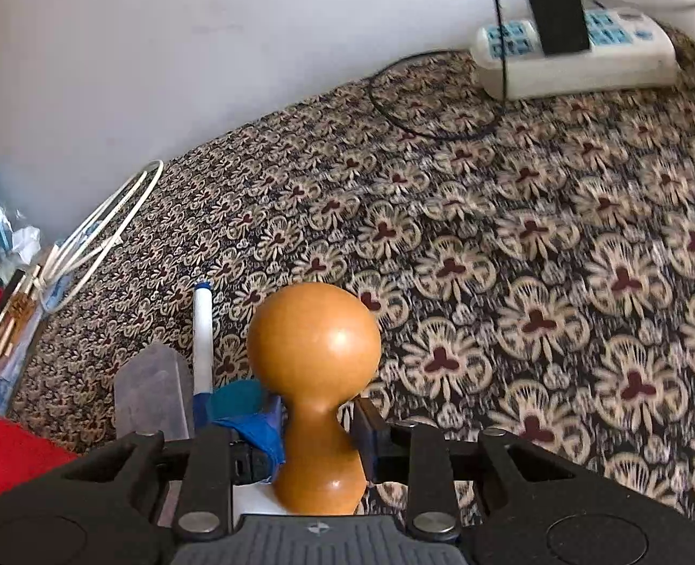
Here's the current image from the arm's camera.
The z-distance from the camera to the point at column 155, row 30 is 15.0 inches.
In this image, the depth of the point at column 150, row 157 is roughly 21.7 inches.
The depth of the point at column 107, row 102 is 18.6 inches.
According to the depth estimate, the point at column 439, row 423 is 6.2 inches from the camera.
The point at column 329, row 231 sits 10.5 inches from the camera.
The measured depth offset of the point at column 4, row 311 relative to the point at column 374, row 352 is 15.3 inches.
